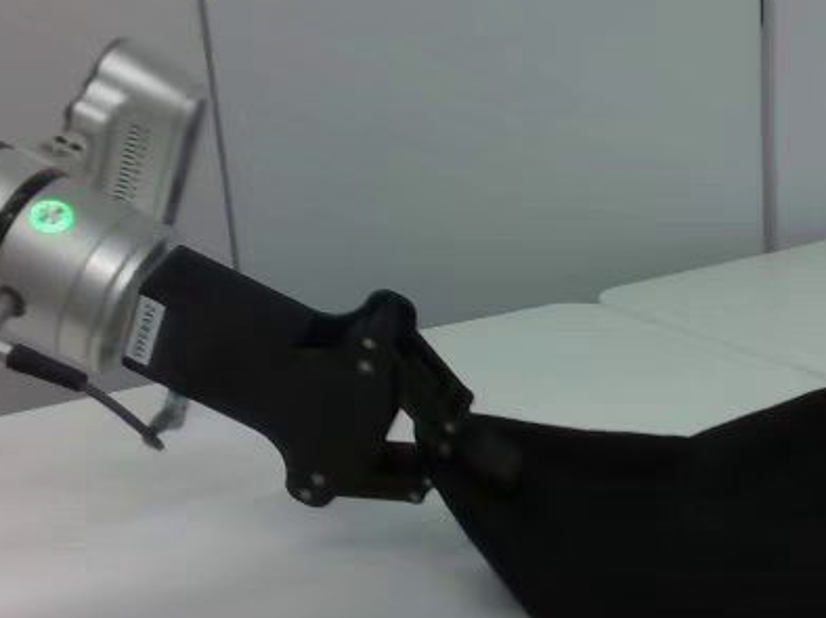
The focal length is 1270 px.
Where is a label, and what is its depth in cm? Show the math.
Location: (147, 323)
Edge pixels: (136, 360), (153, 300)
Size in the image = sqrt((153 - 136)^2 + (360 - 300)^2) = 62 px
Physical size ≈ 2.2 cm
Distance from the camera = focal length * physical size / size in the image = 1270 * 2.2 / 62 = 45.1 cm
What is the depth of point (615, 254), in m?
0.97
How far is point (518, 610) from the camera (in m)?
0.43
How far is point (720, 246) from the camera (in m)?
1.00
